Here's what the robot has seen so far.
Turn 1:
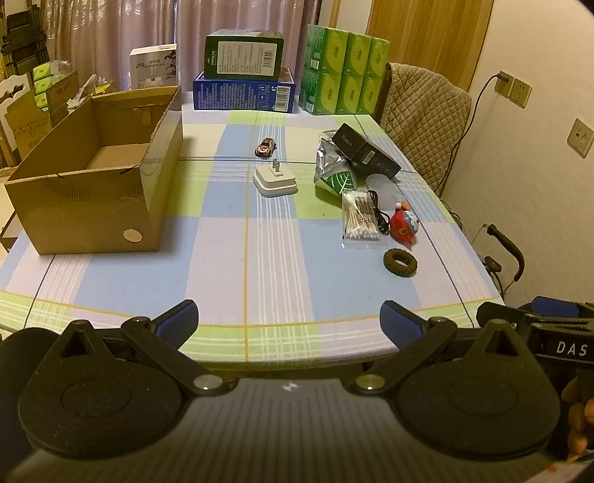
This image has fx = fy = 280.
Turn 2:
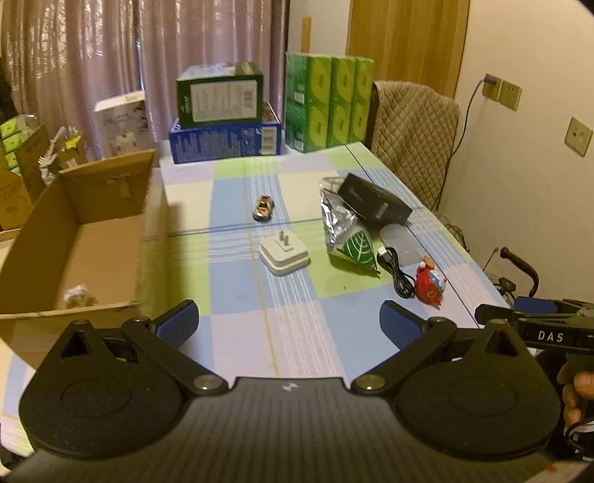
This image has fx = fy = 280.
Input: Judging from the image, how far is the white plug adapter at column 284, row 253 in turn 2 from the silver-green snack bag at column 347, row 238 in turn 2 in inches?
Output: around 3.9 in
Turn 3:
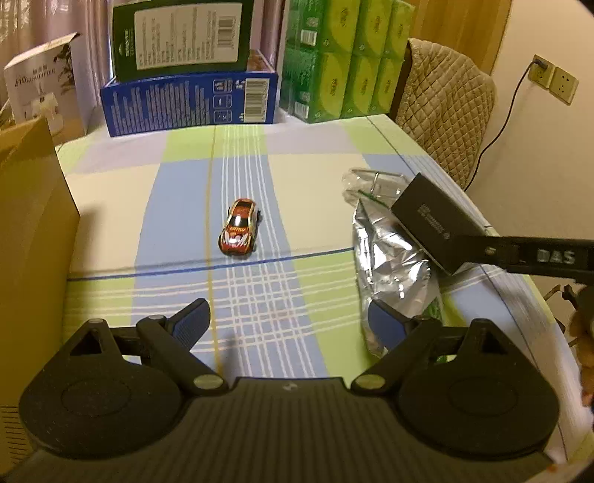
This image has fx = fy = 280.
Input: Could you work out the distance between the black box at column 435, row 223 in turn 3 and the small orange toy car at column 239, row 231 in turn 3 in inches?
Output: around 6.5 in
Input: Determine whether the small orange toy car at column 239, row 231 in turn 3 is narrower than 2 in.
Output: yes
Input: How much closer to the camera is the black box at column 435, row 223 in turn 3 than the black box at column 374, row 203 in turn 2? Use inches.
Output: 8.6 in
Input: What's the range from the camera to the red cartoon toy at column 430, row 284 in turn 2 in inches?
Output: around 13.6 in
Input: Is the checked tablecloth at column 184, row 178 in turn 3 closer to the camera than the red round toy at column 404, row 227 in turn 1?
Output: yes
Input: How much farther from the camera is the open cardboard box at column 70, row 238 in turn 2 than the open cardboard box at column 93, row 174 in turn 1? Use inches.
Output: 6.6 in
